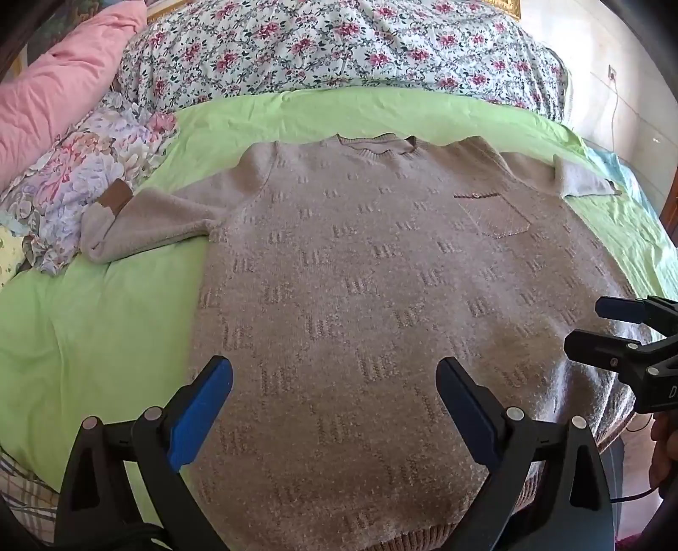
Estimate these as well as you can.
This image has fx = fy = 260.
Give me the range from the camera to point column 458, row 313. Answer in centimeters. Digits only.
19
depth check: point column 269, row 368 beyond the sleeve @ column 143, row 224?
No.
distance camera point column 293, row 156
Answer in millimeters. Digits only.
362
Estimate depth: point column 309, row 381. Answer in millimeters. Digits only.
163
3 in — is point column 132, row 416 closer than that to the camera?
No.
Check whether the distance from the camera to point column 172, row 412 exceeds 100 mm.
No.
